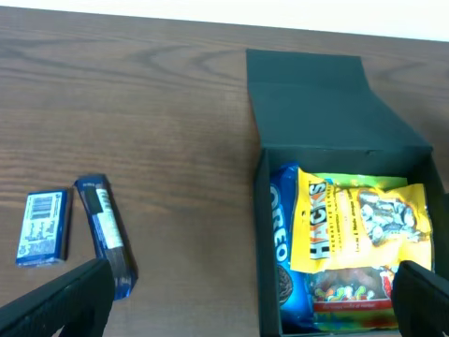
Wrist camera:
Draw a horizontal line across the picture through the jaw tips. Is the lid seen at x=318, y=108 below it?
No.
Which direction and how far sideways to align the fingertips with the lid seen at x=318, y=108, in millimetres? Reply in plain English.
Lining my fingers up with the lid seen at x=318, y=108 takes a sideways move of 92 millimeters to the right.
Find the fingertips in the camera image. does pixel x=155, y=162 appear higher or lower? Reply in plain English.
In the camera image, pixel x=155, y=162 appears higher than the fingertips.
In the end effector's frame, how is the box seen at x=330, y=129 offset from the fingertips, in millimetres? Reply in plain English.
Using the gripper's own axes, the move from the fingertips to the box seen at x=330, y=129 is 95 millimeters to the right, 46 millimeters down and 279 millimeters forward.
